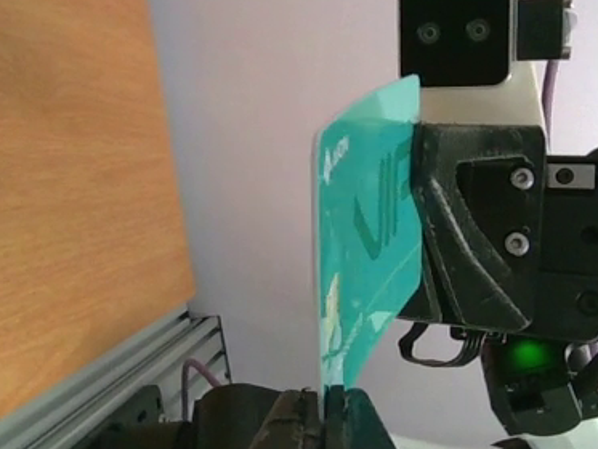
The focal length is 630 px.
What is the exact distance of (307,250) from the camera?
754mm

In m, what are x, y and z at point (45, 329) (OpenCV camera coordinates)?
(-0.174, 0.072, 0.439)

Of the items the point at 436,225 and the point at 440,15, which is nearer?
the point at 436,225

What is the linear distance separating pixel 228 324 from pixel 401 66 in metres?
0.593

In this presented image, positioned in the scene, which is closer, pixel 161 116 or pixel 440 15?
pixel 440 15

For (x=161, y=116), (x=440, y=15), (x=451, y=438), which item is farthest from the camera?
(x=451, y=438)

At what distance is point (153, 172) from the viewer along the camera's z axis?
2.157ft

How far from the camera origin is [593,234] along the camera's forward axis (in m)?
0.206

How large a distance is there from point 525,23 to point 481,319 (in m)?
0.109

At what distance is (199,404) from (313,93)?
1.319ft

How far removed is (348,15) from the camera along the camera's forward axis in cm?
71.4

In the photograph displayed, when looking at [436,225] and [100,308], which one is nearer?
[436,225]

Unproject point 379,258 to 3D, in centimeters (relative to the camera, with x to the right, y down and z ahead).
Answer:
(1.6, 0.7, 12.8)

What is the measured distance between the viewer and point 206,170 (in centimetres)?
75.7

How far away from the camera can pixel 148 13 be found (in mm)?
704

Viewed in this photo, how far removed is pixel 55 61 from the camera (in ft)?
1.632

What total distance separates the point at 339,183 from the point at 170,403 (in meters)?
0.561

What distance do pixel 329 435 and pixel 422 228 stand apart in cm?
8.9

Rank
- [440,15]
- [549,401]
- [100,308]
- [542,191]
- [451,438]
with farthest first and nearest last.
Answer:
[451,438]
[100,308]
[549,401]
[440,15]
[542,191]

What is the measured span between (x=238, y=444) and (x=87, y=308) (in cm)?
16.6

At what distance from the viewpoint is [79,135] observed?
0.519m

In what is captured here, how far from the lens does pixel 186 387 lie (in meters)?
0.656

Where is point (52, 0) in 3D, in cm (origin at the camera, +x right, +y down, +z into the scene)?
(-19.9, -18.1, 50.4)
